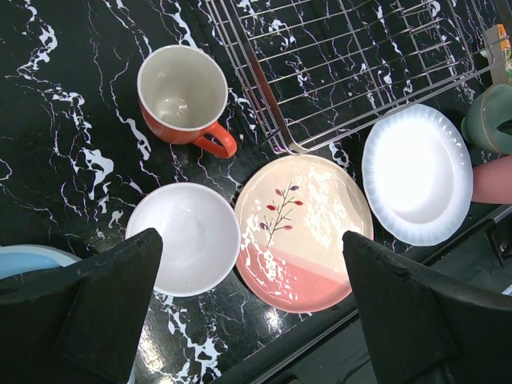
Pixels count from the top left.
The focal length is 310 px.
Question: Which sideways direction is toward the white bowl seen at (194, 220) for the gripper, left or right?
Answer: left

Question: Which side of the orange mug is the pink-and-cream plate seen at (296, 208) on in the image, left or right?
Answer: right

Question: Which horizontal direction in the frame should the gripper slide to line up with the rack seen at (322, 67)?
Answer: right

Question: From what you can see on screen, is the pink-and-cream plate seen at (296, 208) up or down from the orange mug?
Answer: down

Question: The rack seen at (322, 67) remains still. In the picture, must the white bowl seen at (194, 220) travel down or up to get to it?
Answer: up

